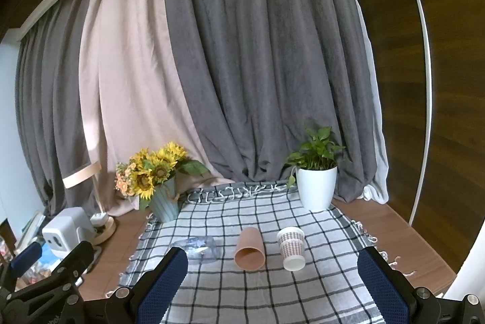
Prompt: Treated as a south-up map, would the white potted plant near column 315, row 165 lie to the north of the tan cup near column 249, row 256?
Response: no

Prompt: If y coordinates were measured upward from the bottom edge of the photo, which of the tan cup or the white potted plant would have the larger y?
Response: the white potted plant

